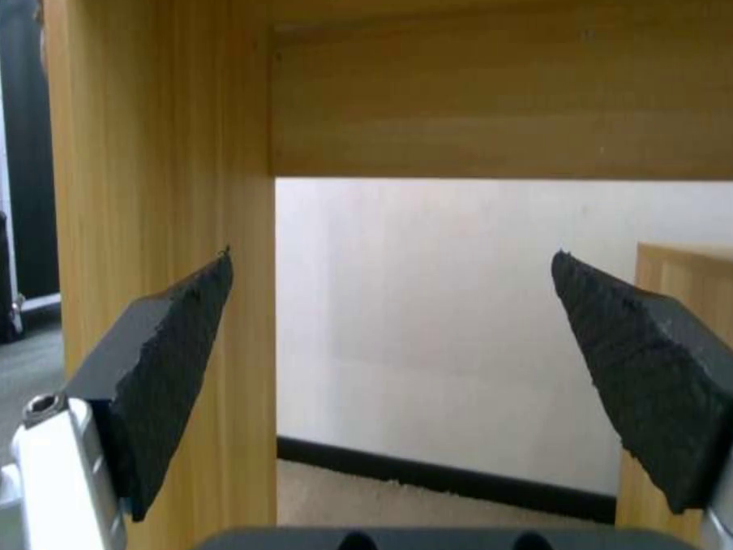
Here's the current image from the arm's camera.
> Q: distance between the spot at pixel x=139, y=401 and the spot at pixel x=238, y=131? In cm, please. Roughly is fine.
57 cm
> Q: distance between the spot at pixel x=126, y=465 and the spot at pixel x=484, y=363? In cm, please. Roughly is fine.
94 cm
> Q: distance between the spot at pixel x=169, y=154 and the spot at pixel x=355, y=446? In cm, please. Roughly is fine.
76 cm
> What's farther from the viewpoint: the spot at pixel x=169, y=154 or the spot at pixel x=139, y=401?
the spot at pixel x=169, y=154
